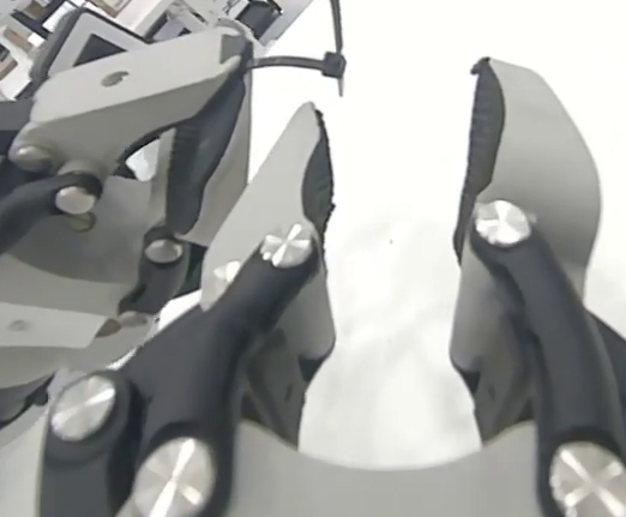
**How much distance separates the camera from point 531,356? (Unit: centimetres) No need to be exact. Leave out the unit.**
7

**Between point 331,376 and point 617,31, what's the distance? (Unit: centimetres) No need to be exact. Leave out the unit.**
23

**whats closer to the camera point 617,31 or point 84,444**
point 84,444

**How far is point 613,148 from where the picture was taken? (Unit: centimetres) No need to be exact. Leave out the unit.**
22

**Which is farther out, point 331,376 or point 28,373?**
point 331,376

